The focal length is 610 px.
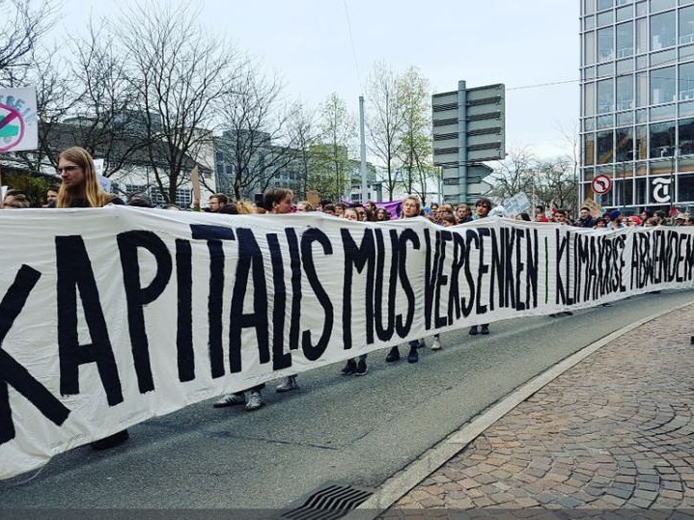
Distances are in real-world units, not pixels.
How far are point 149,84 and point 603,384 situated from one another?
72.1ft

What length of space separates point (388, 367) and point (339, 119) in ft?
104

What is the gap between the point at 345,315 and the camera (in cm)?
616

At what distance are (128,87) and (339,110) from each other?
53.5 ft

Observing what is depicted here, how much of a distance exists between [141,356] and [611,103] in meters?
40.5

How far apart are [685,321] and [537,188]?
5630 cm

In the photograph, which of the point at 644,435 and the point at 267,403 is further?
the point at 267,403

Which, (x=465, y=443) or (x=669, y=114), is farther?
(x=669, y=114)

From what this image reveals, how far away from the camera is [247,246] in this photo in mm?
5167

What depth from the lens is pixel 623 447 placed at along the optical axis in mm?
4061

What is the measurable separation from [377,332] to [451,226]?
235 cm

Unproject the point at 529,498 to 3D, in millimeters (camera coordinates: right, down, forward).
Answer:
(1019, 1331, 3359)

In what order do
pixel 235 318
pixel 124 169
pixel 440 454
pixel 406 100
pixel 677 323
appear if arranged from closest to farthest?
1. pixel 440 454
2. pixel 235 318
3. pixel 677 323
4. pixel 124 169
5. pixel 406 100

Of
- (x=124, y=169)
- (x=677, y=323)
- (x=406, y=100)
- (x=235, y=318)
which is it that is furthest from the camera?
(x=406, y=100)

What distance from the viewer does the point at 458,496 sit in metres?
3.43

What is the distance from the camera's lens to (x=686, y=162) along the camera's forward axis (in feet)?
116

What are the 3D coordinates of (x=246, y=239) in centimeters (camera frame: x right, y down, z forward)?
(-85, -17, 519)

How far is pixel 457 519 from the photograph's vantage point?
3.15m

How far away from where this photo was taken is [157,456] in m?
4.13

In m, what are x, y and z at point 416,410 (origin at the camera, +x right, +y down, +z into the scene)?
(0.58, 1.26, 5.07)

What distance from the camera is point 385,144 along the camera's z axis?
34.0 meters

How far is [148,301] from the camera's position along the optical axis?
4312 millimetres

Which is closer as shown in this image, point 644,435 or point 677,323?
point 644,435
